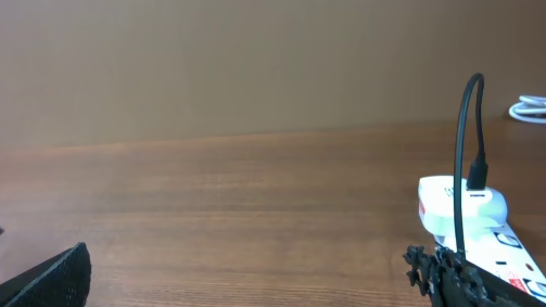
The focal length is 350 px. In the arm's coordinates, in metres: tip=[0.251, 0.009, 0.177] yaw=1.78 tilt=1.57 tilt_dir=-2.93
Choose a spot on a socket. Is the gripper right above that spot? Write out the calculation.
Socket: at (509, 257)
Going straight down, the gripper lands: below the picture
Error right in the picture ≈ 0.187 m
Error up in the picture ≈ 0.152 m
Picture right, in the arm's axes = (cos(yaw), sin(yaw)) = (cos(1.78), sin(1.78)) = (-0.208, 0.978)
Picture up, in the arm's axes = (-sin(yaw), cos(yaw)) = (-0.978, -0.208)
Move = error right × picture right + error up × picture up = 0.187 × (-0.208, 0.978) + 0.152 × (-0.978, -0.208) = (-0.188, 0.151) m
Target = tip + move = (0.251, 0.009) + (-0.188, 0.151) = (0.063, 0.160) m
Distance to move = √((-0.188)² + 0.151²) = 0.241 m
Lined up (within 0.02 m)? 0.241 ≥ 0.02, so no
